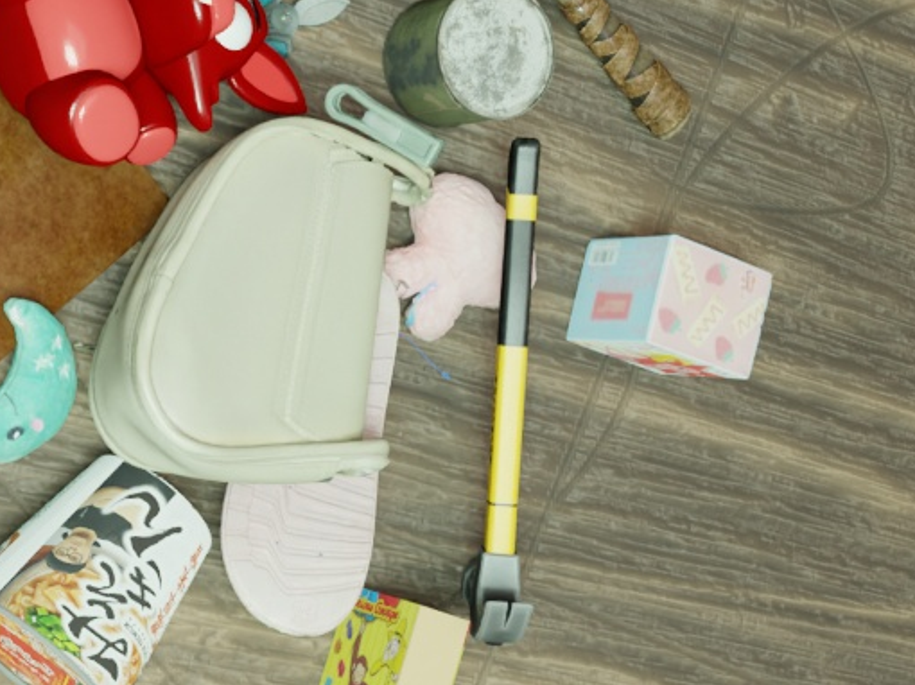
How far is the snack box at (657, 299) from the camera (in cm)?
115.2
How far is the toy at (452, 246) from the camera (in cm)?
110.2
